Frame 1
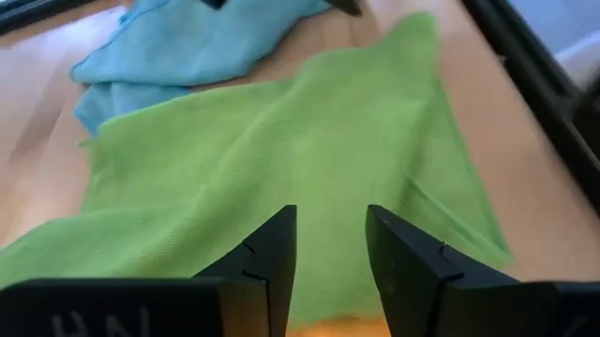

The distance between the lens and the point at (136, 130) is 266 millimetres.
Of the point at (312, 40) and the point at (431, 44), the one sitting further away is the point at (312, 40).
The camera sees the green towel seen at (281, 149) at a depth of 222 millimetres.
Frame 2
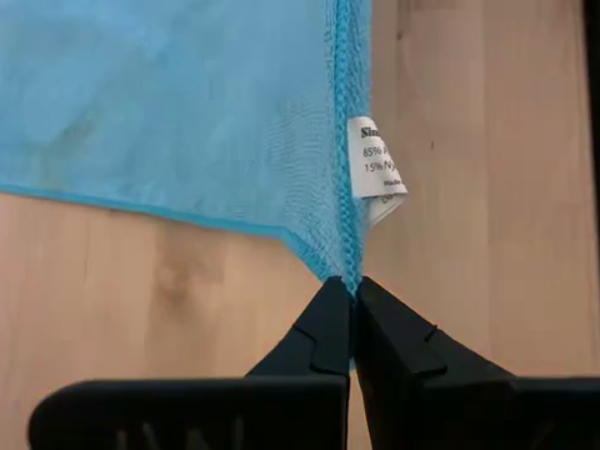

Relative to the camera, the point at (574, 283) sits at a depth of 189 millimetres.
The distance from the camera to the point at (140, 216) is 252 millimetres.
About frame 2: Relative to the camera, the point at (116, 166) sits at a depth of 260 millimetres.
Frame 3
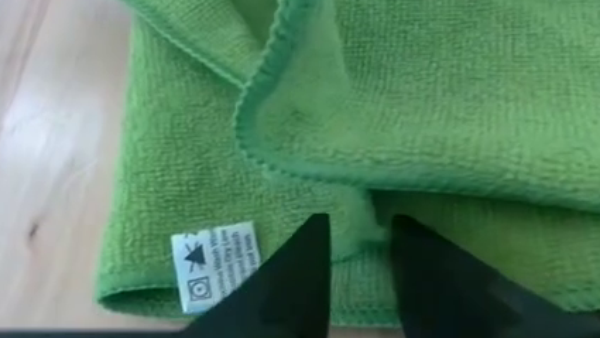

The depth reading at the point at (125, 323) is 128 millimetres.
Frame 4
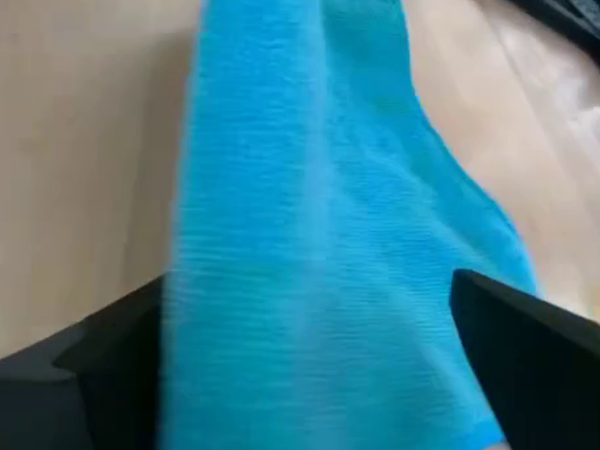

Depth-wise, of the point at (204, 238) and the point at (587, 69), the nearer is the point at (204, 238).
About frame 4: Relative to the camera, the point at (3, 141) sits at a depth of 108 millimetres.
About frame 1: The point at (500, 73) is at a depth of 216 millimetres.
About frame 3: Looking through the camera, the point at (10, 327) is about 139 millimetres away.
